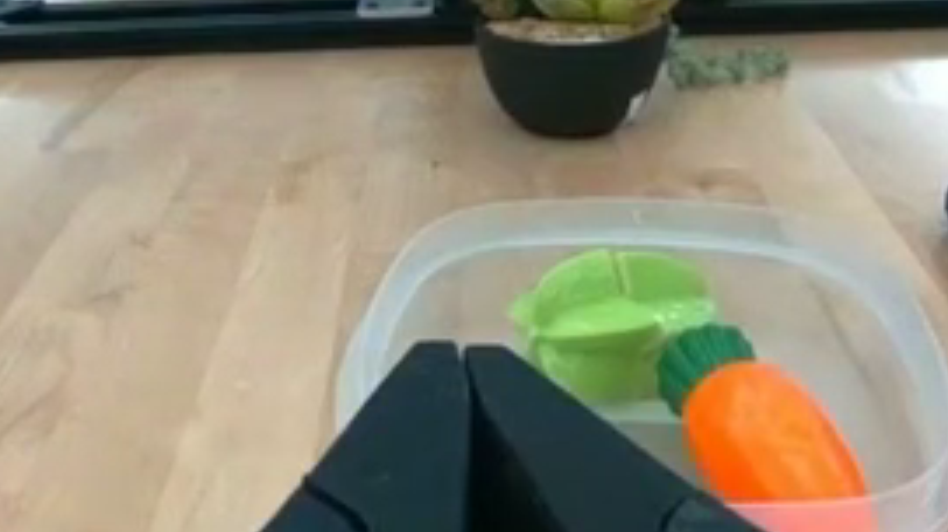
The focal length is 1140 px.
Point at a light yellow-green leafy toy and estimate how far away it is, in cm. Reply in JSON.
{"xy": [613, 302], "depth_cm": 36.1}
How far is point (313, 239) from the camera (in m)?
0.51
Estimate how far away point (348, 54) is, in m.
0.74
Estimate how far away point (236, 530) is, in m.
0.34
